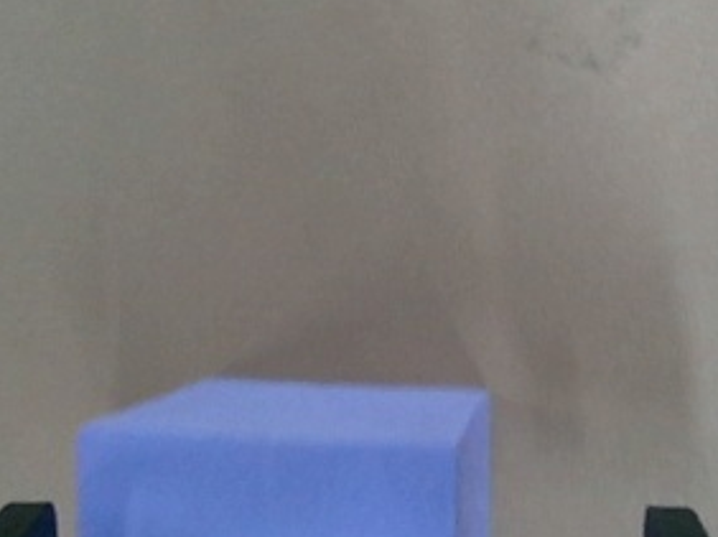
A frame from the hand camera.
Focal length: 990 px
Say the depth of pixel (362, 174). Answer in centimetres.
20.6 centimetres.
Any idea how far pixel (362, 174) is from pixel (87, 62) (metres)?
0.068 metres.
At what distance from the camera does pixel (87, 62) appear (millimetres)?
219 millimetres.
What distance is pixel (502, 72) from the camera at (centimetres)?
19.9 centimetres.
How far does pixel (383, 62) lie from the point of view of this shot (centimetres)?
20.5 centimetres.
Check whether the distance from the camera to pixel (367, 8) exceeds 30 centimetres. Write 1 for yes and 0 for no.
0
